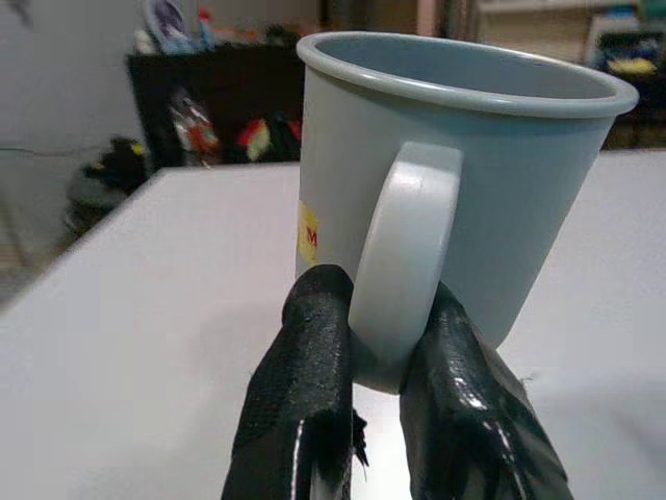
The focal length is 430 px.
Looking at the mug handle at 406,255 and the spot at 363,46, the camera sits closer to the mug handle at 406,255.
